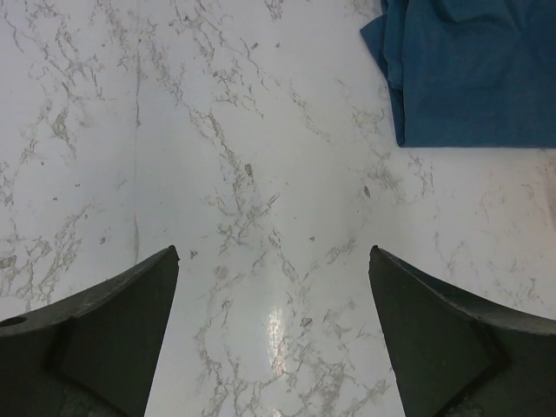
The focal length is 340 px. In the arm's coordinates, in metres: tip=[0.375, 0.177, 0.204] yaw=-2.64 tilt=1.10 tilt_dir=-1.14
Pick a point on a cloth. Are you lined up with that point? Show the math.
Cloth: at (467, 65)
Where the gripper would land if lowered straight down: (247, 274)
Error right in the picture ≈ 0.256 m
Error up in the picture ≈ 0.240 m
Picture right, in the arm's axes = (cos(yaw), sin(yaw)) = (cos(-2.64), sin(-2.64)) = (-0.877, -0.481)
Picture up, in the arm's axes = (-sin(yaw), cos(yaw)) = (0.481, -0.877)
Move = error right × picture right + error up × picture up = 0.256 × (-0.877, -0.481) + 0.240 × (0.481, -0.877) = (-0.109, -0.334) m
Target = tip + move = (0.375, 0.177) + (-0.109, -0.334) = (0.266, -0.157) m
Length of the move = √((-0.109)² + (-0.334)²) = 0.351 m
Lined up (within 0.02 m)? 0.351 ≥ 0.02, so no
